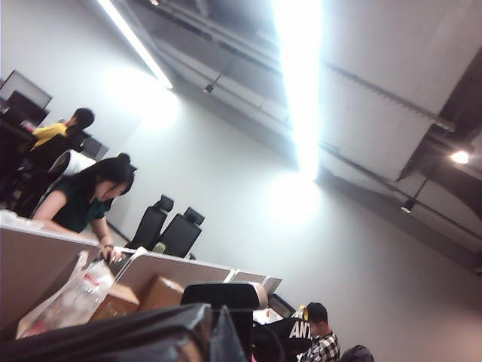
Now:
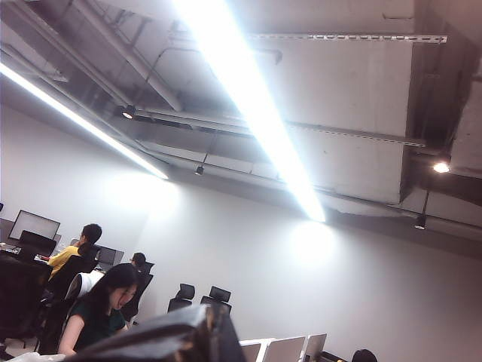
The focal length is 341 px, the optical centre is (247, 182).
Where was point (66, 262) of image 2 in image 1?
[50, 139]
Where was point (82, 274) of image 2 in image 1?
[71, 153]
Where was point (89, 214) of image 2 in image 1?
[82, 100]
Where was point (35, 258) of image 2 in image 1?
[21, 124]
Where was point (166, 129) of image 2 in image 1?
[184, 34]
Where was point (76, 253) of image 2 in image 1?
[63, 132]
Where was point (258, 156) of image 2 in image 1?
[273, 92]
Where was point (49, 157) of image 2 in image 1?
[54, 24]
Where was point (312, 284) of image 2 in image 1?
[284, 232]
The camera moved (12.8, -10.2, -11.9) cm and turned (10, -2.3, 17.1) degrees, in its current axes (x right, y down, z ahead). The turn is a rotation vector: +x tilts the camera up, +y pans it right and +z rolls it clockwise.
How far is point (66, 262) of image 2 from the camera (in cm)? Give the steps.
In image 1: (50, 139)
Lens distortion: small
Without the rotation = (50, 139) rotated by (-10, 2.3, -17.1) degrees = (71, 255)
Shift in y = 255 - 262 = -7 px, too small to triangulate
Estimated depth: about 341.5 cm
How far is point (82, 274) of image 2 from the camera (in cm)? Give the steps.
In image 1: (71, 153)
Lens distortion: small
Without the rotation = (71, 153) rotated by (-10, 2.3, -17.1) degrees = (94, 263)
Shift in x = 94 - 82 = 12 px
Pixels from centre = 94 - 247 = -153 px
Depth = (focal length * move right - pixels from centre * move ahead) / shift = (341 * 12.8 - (-153) * (-11.9)) / 12 = (4364.8 - 1820.7) / 12 = 2544.1 / 12 = 212.0 cm
